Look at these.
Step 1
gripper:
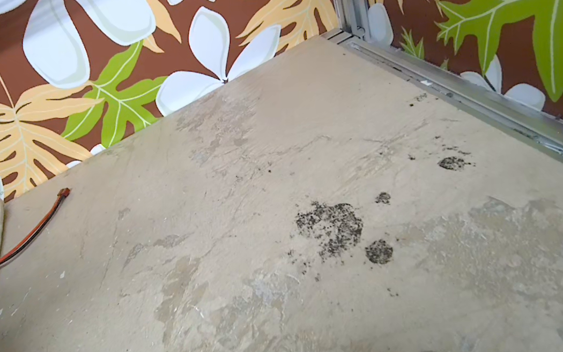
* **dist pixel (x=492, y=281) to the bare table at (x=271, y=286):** 5.4 in
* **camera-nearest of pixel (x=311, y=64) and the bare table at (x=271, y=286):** The bare table at (x=271, y=286)
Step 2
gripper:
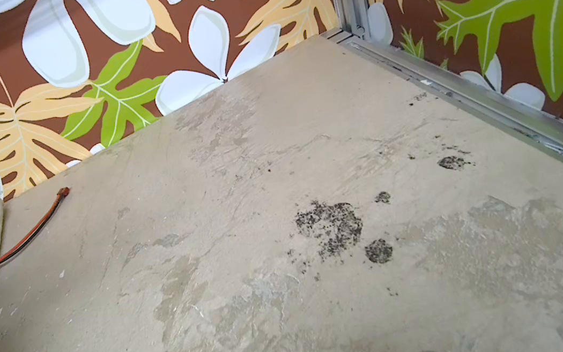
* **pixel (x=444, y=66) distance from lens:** 19.2 in
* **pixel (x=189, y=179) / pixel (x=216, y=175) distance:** 1.3 in
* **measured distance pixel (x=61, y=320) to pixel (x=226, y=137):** 9.9 in
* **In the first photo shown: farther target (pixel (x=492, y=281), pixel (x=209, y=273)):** Pixel (x=209, y=273)
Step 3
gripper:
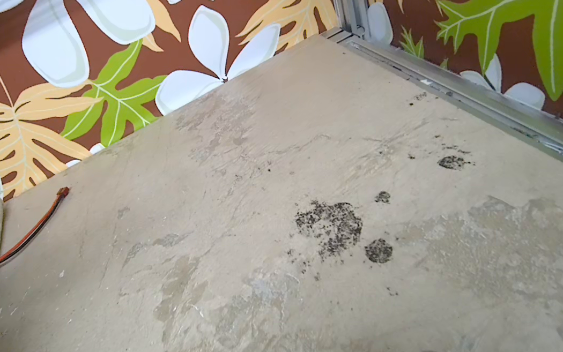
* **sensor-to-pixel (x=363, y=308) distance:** 9.5 in
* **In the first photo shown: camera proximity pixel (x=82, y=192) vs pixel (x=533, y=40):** Pixel (x=533, y=40)
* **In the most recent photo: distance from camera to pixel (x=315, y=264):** 10.8 in
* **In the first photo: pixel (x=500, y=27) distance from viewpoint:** 15.0 in
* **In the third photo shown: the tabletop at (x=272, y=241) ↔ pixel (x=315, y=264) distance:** 1.7 in
